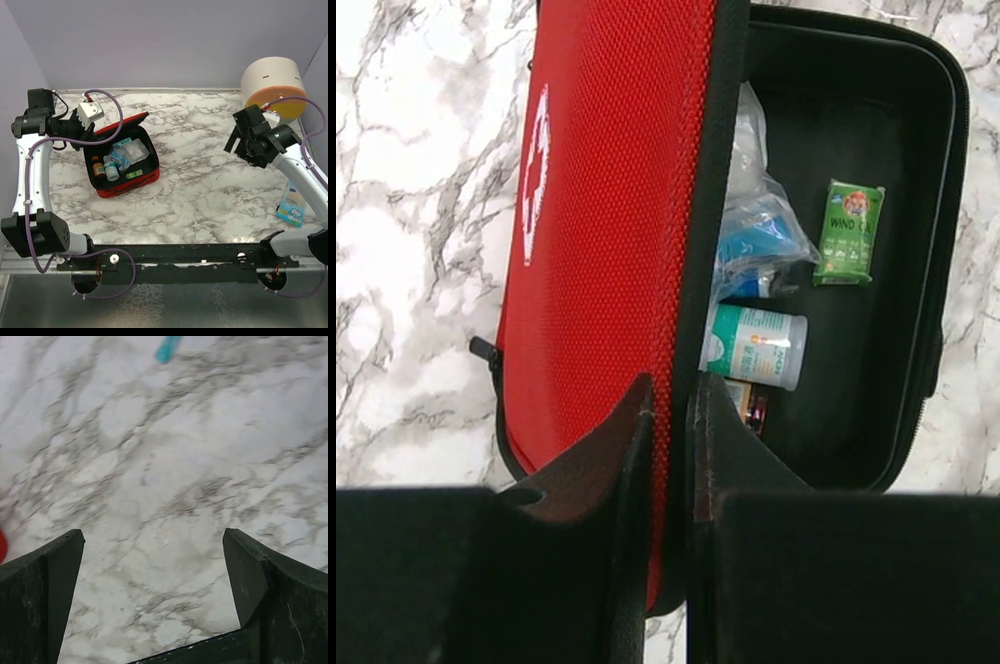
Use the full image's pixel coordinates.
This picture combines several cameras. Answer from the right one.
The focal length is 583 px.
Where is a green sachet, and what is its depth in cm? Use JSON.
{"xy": [849, 231], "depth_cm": 35.2}
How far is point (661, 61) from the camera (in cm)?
13.3
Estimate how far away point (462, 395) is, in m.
0.41
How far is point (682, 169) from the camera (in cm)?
12.9
